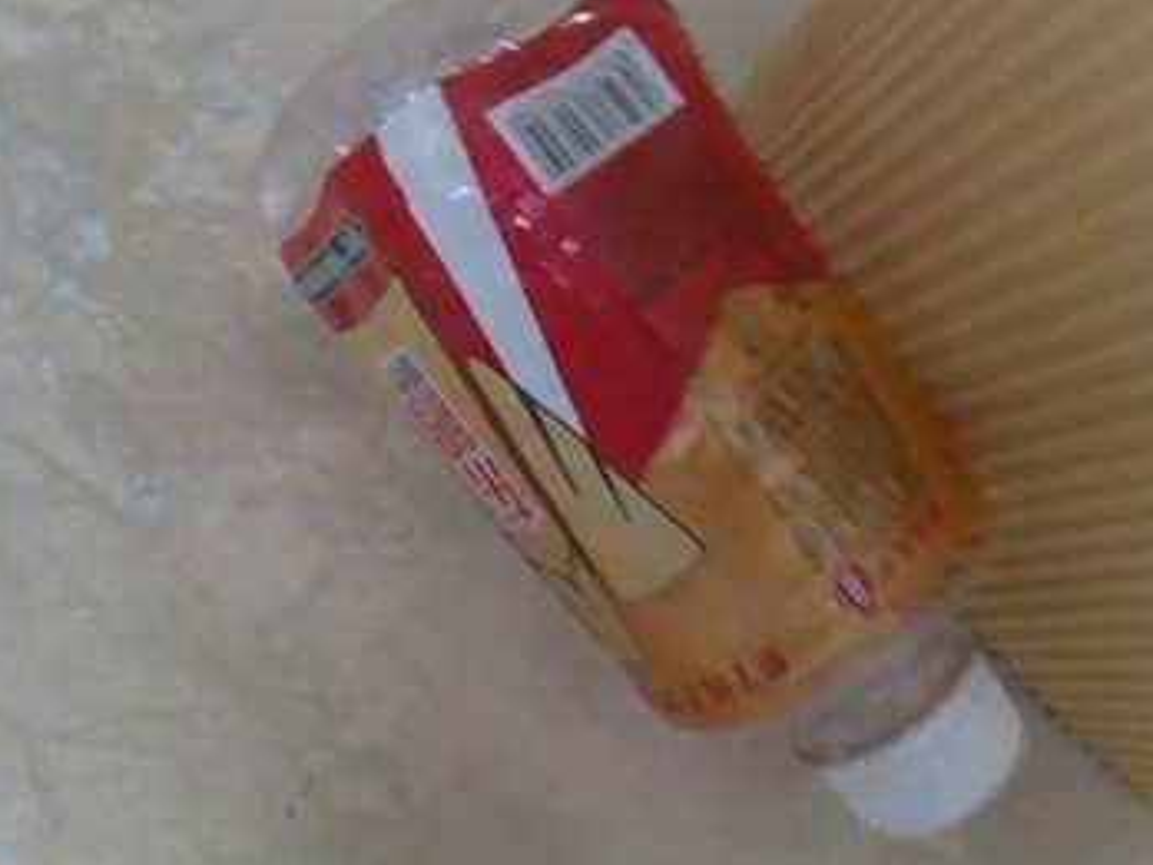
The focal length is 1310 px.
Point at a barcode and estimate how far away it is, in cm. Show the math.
Position in the image: (591, 111)
Opposite edges: (565, 75), (614, 153)
Span in the image = √((614 - 565)² + (153 - 75)²) = 92 px
Physical span ≈ 1.1 cm
Depth = focal length · physical span / span in the image = 1310 · 1.1 / 92 = 15.7 cm
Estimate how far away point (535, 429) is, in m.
0.162
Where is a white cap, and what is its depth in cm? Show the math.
Position in the image: (935, 773)
Opposite edges: (861, 819), (1013, 707)
Span in the image = √((1013 - 861)² + (819 - 707)²) = 189 px
Physical span ≈ 2.8 cm
Depth = focal length · physical span / span in the image = 1310 · 2.8 / 189 = 19.4 cm
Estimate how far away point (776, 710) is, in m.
0.172
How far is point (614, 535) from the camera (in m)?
0.168
